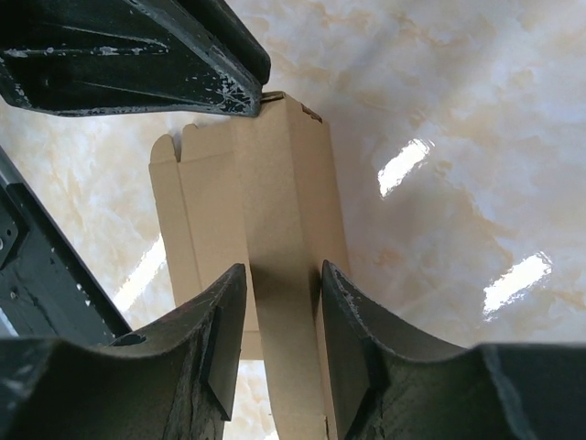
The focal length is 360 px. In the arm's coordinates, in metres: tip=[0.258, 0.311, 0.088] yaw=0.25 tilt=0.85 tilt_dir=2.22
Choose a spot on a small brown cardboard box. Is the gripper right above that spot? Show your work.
Small brown cardboard box: pixel (249, 196)
Going straight down, the gripper lands at: (283, 271)
Gap right in the picture ≈ -0.011 m
Gap up in the picture ≈ 0.031 m
Picture right, in the arm's axes = (cos(yaw), sin(yaw)) = (cos(0.25), sin(0.25)) = (0.969, 0.247)
Picture up, in the arm's axes = (-sin(yaw), cos(yaw)) = (-0.247, 0.969)
Move = gap right × picture right + gap up × picture up = -0.011 × (0.969, 0.247) + 0.031 × (-0.247, 0.969) = (-0.018, 0.027) m
Target = tip + move = (0.258, 0.311) + (-0.018, 0.027) = (0.240, 0.338) m
Length of the move = √((-0.018)² + 0.027²) = 0.032 m
Lined up (within 0.02 m)? 0.032 ≥ 0.02, so no
